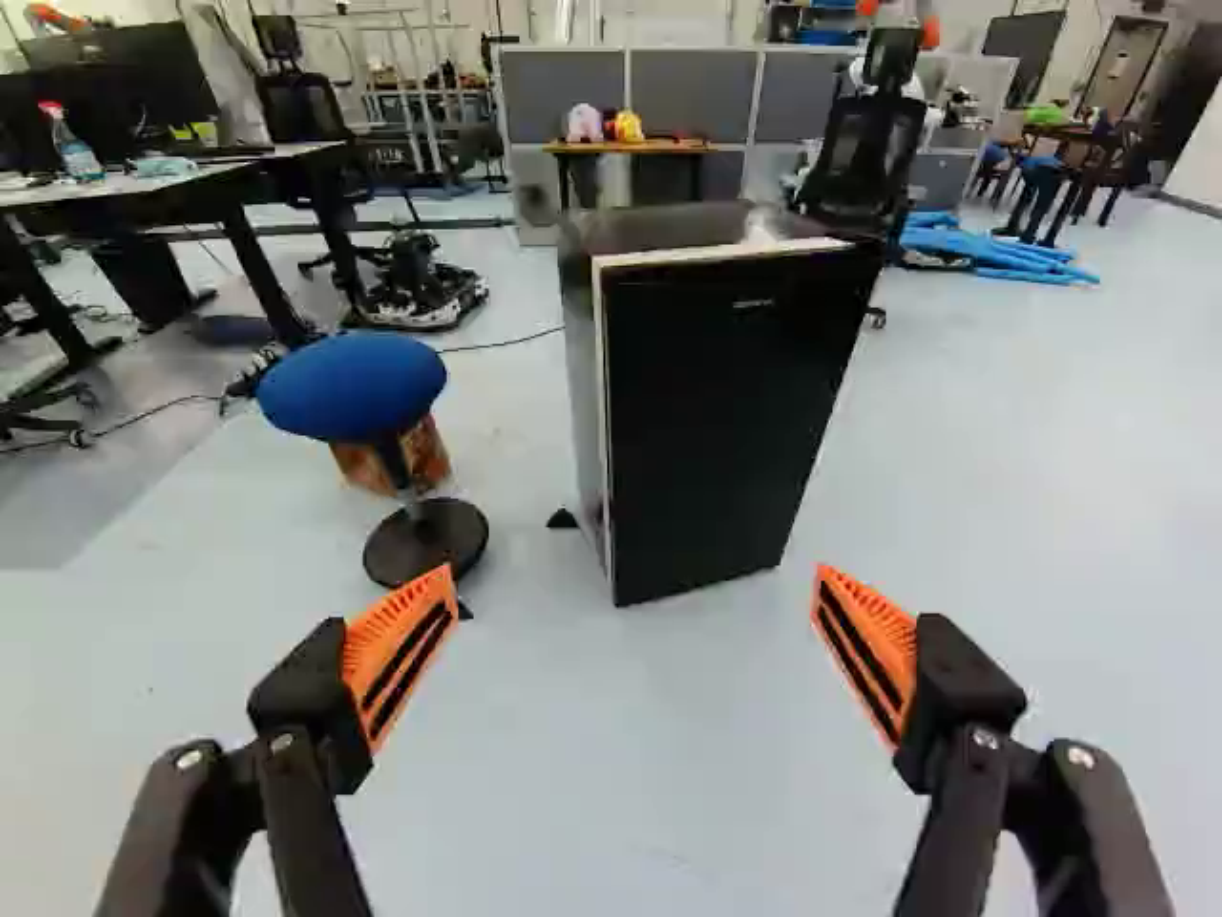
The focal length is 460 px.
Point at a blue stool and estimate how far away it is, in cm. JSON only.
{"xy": [358, 386], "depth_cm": 79.4}
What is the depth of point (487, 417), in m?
1.74
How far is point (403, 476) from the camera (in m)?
1.01
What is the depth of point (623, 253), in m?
0.68
